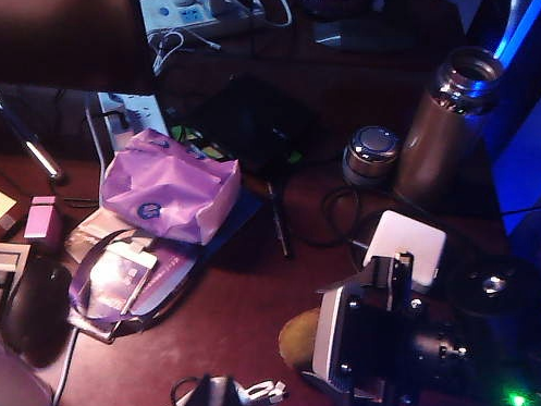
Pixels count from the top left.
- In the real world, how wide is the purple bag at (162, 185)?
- 14.5 centimeters
